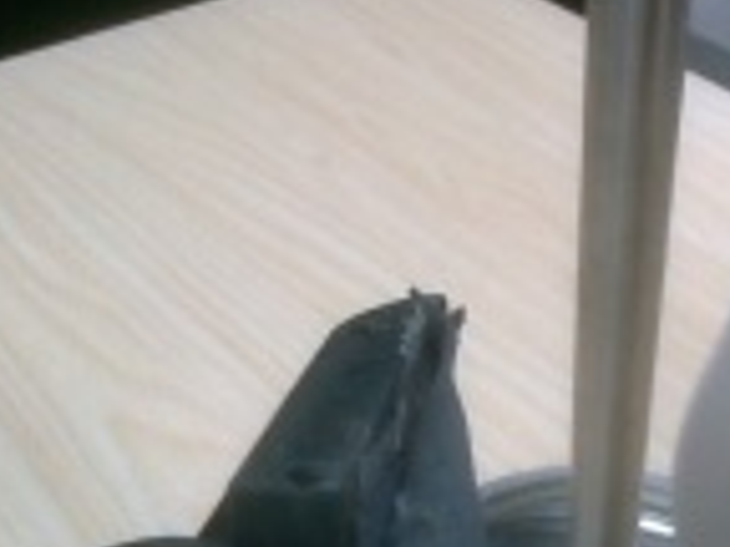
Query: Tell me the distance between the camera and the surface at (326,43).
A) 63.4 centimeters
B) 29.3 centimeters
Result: A) 63.4 centimeters
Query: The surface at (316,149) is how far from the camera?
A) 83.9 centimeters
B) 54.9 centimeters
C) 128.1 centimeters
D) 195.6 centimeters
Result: B) 54.9 centimeters
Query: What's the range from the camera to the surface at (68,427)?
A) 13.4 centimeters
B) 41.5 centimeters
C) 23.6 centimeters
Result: B) 41.5 centimeters
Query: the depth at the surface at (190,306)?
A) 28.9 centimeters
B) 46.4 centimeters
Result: B) 46.4 centimeters
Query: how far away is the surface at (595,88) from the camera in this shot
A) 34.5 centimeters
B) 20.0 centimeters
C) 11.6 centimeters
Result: B) 20.0 centimeters
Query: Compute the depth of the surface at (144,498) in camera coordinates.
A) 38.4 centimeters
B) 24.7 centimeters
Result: A) 38.4 centimeters
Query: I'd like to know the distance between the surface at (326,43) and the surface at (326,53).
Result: 1.3 centimeters
